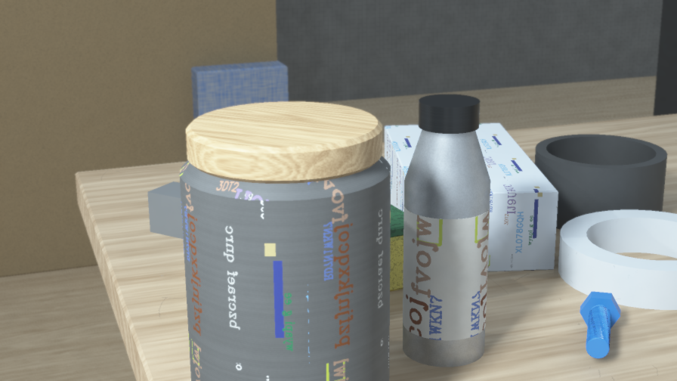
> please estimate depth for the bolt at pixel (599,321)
That's 557mm.
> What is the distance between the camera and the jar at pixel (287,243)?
It's roughly 414mm from the lens.
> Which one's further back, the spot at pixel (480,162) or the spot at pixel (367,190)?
The spot at pixel (480,162) is the more distant one.
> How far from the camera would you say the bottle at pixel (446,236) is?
I'd say 519mm.
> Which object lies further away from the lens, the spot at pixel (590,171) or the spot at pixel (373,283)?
The spot at pixel (590,171) is the farther one.
